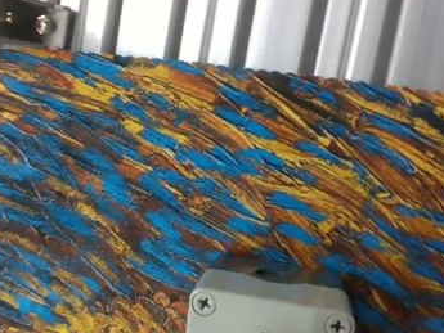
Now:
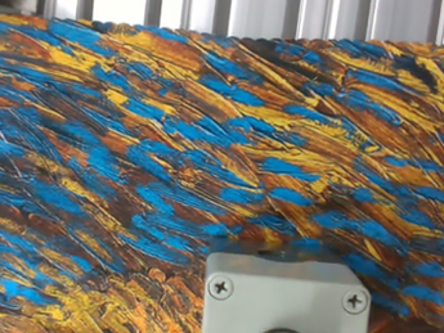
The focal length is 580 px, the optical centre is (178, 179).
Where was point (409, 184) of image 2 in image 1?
[420, 236]
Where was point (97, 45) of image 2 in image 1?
[117, 78]
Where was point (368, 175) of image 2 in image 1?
[377, 222]
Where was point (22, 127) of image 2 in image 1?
[44, 153]
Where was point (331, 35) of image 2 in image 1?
[347, 76]
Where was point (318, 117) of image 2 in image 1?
[329, 157]
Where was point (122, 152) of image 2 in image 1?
[135, 179]
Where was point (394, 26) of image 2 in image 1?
[412, 74]
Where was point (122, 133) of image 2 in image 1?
[137, 161]
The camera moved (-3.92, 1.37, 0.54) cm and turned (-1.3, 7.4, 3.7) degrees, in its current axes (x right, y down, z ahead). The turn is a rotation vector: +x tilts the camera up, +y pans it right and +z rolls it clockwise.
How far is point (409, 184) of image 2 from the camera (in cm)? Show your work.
In image 1: (420, 236)
Lens distortion: small
Corrected for the turn = (420, 236) rotated by (1.3, -7.4, -3.7) degrees = (338, 208)
Parallax in x = 338 - 409 = -71 px
Pixels from centre = 338 - 178 = 160 px
Depth = (focal length * move right - pixels from centre * move ahead) / parallax = (580 * (-3.92) - 160 * 0.54) / (-71) = (-2273.6 - 86.4) / (-71) = -2360 / (-71) = 33.2 cm
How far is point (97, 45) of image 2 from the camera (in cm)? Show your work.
In image 1: (117, 78)
Lens distortion: small
Corrected for the turn = (117, 78) rotated by (1.3, -7.4, -3.7) degrees = (32, 69)
Parallax in x = 32 - 97 = -65 px
Pixels from centre = 32 - 178 = -146 px
Depth = (focal length * move right - pixels from centre * move ahead) / parallax = (580 * (-3.92) - (-146) * 0.54) / (-65) = (-2273.6 - (-78.84)) / (-65) = -2194.76 / (-65) = 33.8 cm
